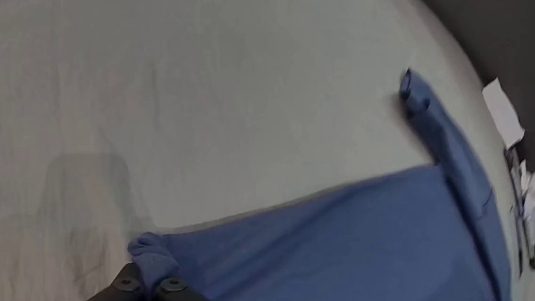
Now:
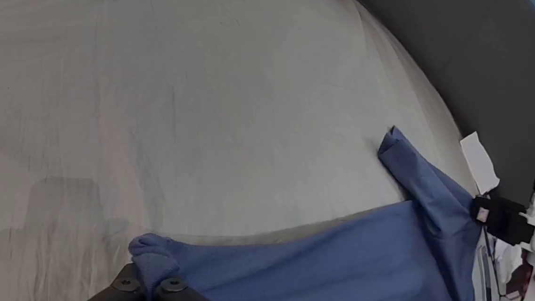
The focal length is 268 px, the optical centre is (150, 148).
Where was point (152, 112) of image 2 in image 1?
[121, 101]
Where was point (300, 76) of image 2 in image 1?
[305, 30]
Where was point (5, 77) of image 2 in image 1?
out of view
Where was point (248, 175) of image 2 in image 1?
[253, 167]
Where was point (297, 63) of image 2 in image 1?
[300, 15]
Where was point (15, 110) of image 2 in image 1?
out of view
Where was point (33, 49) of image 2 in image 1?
out of view
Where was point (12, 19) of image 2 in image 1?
out of view
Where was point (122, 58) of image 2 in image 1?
[82, 37]
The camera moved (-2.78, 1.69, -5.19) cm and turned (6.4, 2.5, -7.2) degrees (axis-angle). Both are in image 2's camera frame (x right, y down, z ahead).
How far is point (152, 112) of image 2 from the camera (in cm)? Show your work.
Match in image 1: (121, 101)
Lens distortion: small
With the camera's turn undone = (121, 101) rotated by (-6.4, -2.5, 7.2) degrees = (114, 127)
Disparity in x = 114 − 152 = -38 px
Pixels from centre = 114 − 150 = -36 px
Depth = (focal length × move right − pixels from centre × move ahead) ÷ disparity = (268 × (-2.78) − (-36) × (-5.19)) ÷ (-38) = (-745.04 − 186.84) ÷ (-38) = -931.88 ÷ (-38) = 24.5 cm
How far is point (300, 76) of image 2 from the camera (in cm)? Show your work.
Match in image 1: (305, 30)
Lens distortion: too large to triangulate
Estimated depth ≈ 32.5 cm
